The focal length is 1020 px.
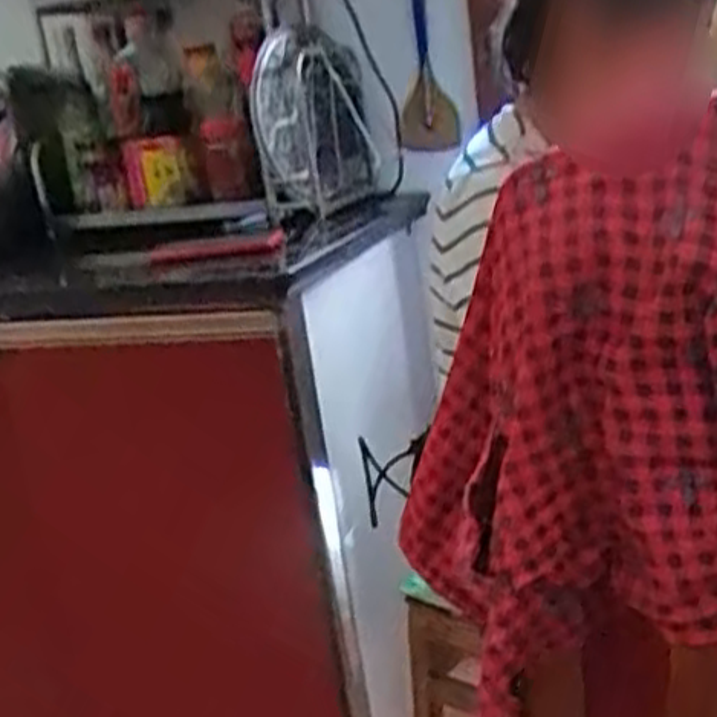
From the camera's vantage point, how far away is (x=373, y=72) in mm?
1642

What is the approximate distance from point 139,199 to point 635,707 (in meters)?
1.144

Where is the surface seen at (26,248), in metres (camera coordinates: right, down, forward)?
(-0.541, -0.177, 1.721)

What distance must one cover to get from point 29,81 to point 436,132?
0.659m

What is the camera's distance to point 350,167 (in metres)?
1.729

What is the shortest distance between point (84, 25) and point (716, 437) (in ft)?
4.521

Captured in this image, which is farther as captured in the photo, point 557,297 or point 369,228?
point 369,228

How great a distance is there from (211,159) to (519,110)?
553 millimetres

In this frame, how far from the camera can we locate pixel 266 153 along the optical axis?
1.580 metres

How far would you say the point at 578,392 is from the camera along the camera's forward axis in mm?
786

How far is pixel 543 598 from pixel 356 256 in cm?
89.3

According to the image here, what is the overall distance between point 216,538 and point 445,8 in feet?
2.985

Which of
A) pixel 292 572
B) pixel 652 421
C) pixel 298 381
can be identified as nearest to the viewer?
pixel 652 421

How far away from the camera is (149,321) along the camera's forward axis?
1329 millimetres

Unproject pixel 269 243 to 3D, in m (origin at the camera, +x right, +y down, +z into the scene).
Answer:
(-0.115, -0.148, 1.358)

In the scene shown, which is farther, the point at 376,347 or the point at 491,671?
the point at 376,347

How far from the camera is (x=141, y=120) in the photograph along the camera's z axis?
1656mm

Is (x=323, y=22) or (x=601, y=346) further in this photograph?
(x=323, y=22)

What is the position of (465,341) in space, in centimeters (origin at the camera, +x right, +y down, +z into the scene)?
(9.2, -1.4, 88.1)

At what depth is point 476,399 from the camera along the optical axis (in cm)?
88.0

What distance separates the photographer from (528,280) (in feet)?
2.590

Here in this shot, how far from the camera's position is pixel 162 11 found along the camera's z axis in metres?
1.653

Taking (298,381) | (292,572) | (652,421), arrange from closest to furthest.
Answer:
1. (652,421)
2. (298,381)
3. (292,572)
